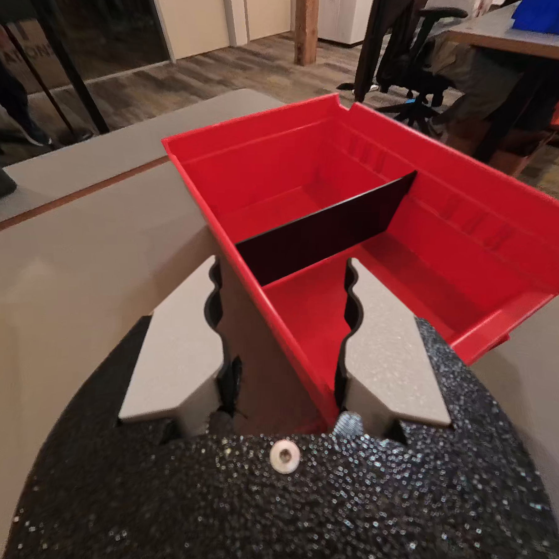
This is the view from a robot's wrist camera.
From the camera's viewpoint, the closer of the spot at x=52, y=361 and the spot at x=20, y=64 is the spot at x=52, y=361.
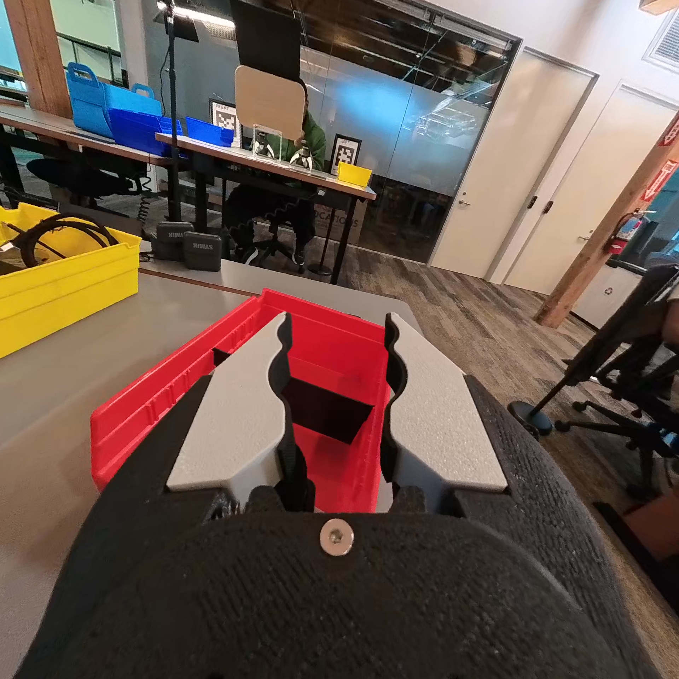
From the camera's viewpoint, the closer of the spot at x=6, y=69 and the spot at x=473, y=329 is the spot at x=473, y=329.
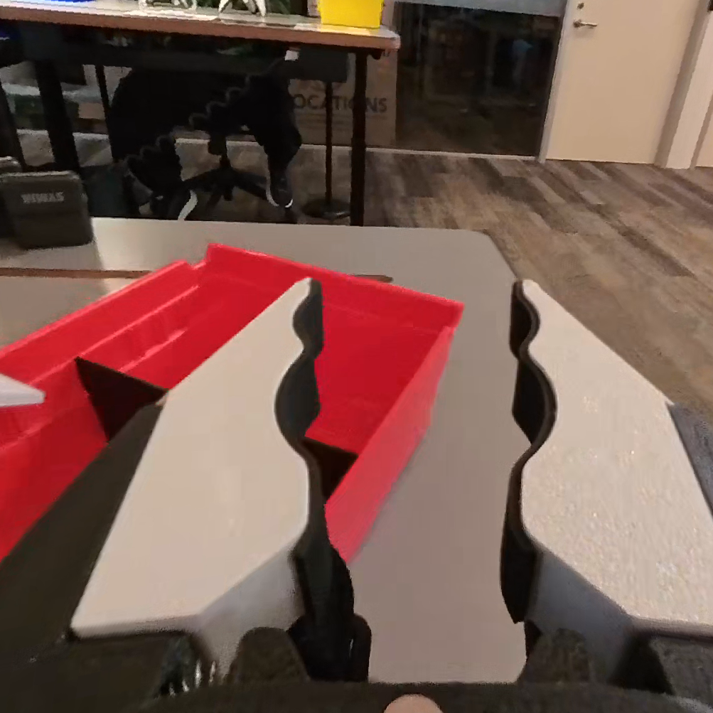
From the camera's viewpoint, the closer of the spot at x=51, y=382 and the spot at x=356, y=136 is the spot at x=51, y=382.
